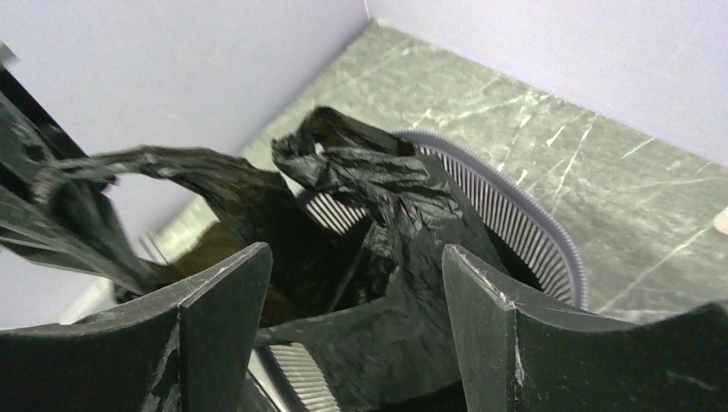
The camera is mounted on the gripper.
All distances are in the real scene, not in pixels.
The Euclidean distance from the point at x=390, y=51 to the point at x=221, y=143 measures 42.1 cm.
In this image, the depth of the point at x=33, y=246 is roughly 19.5 cm.
The distance between the camera and the point at x=245, y=22 comes out to 69.1 cm.
Of the point at x=221, y=143 and the point at x=629, y=29, the one nearer the lens is the point at x=629, y=29.
